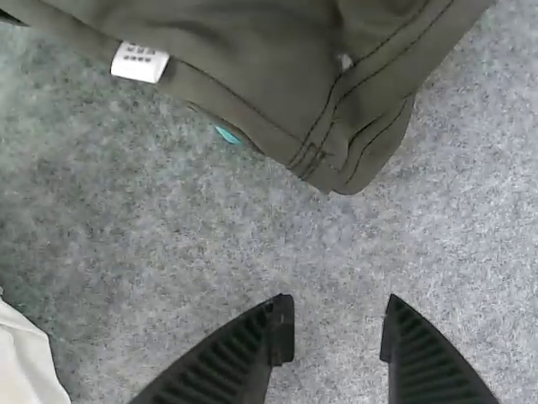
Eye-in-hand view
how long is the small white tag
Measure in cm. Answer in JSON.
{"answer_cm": 1.6}
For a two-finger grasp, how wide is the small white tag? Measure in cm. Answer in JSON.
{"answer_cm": 1.1}
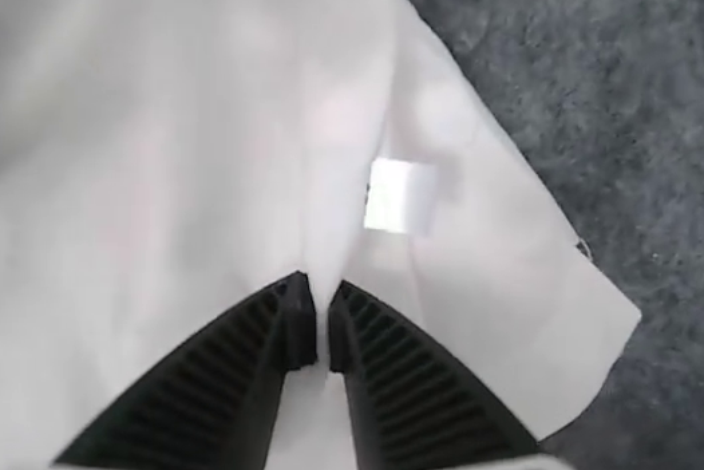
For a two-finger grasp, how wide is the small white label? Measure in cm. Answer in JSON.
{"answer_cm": 1.6}
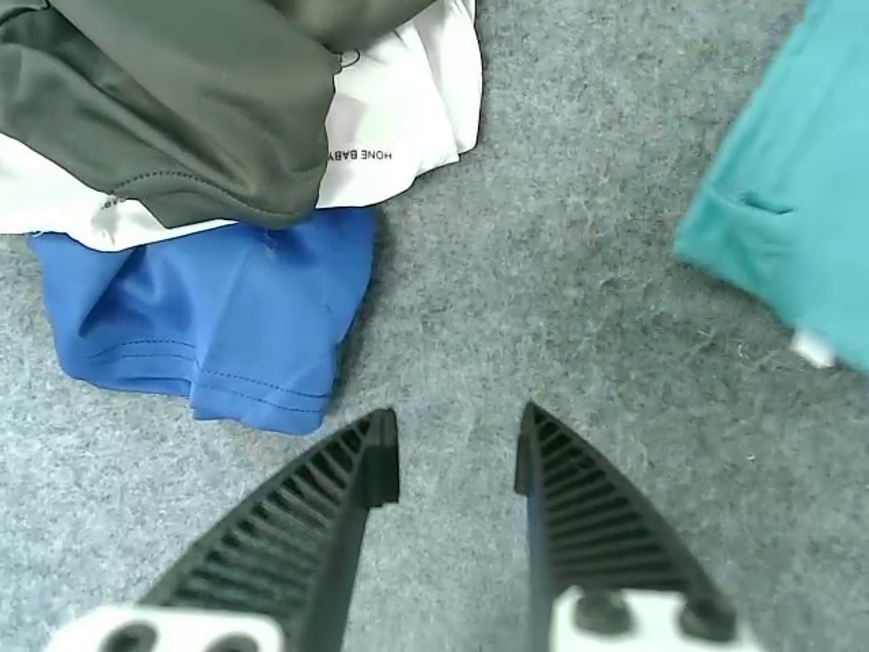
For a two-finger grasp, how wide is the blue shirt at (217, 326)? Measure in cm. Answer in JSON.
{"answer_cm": 7.2}
